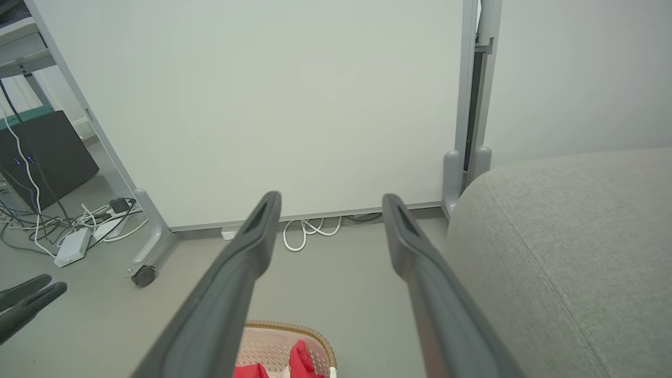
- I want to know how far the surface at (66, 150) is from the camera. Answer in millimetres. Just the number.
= 1594
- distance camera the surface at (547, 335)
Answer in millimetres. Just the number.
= 211
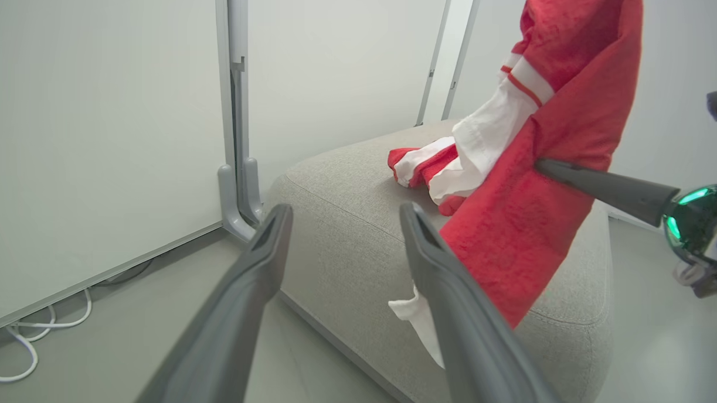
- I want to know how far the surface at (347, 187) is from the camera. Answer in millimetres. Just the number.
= 470
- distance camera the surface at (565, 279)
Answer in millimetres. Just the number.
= 337
